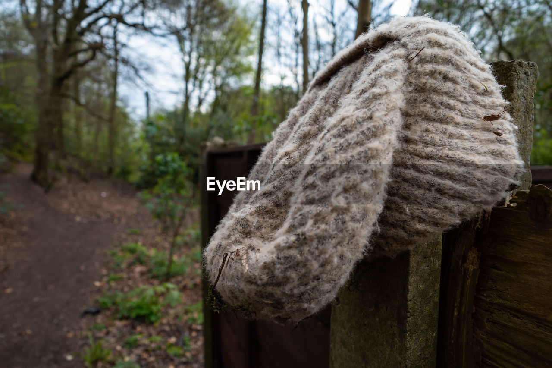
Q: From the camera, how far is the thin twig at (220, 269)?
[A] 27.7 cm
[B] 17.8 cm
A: A
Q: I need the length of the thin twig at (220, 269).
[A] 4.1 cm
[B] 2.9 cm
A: B
